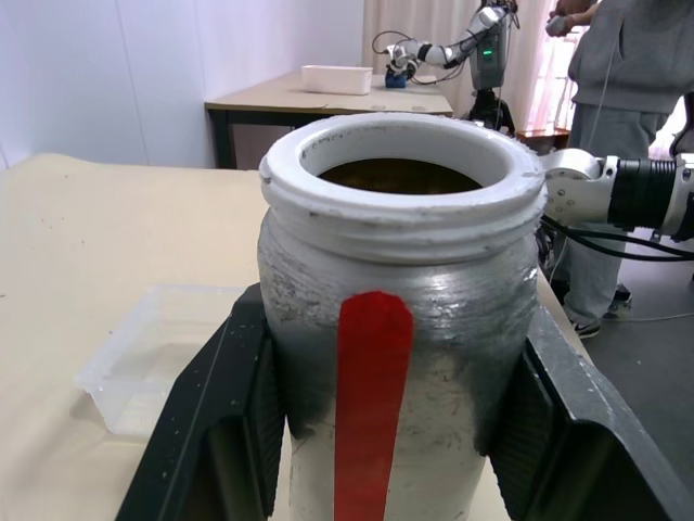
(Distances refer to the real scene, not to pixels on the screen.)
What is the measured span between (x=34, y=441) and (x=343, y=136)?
0.28 metres

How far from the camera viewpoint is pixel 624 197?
33.7 cm

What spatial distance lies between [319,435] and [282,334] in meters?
0.02

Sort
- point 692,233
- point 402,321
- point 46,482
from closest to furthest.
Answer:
point 402,321 → point 46,482 → point 692,233

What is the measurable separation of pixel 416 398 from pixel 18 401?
0.31 meters

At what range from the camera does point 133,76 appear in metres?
0.87

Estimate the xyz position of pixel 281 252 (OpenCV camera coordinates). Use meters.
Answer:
(-0.009, -0.001, 0.062)

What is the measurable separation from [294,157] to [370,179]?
0.057 ft

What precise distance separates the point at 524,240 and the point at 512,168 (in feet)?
0.04

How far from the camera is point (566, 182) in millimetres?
346

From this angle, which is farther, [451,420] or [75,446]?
[75,446]

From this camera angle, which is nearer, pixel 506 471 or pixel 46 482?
pixel 506 471

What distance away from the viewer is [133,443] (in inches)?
9.55

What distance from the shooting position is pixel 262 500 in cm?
7.0

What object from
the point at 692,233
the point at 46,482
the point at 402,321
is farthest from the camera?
the point at 692,233

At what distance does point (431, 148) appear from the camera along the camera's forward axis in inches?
2.87

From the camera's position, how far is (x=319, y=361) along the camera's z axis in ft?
0.21

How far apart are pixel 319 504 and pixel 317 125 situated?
0.07 m

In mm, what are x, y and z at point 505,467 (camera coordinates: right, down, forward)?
(28, 36, 74)

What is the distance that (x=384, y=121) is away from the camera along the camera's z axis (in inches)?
2.81

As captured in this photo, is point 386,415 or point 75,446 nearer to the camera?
point 386,415

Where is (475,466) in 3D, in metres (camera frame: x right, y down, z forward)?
(0.023, 0.037, 0.077)

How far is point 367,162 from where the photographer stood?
0.246 feet
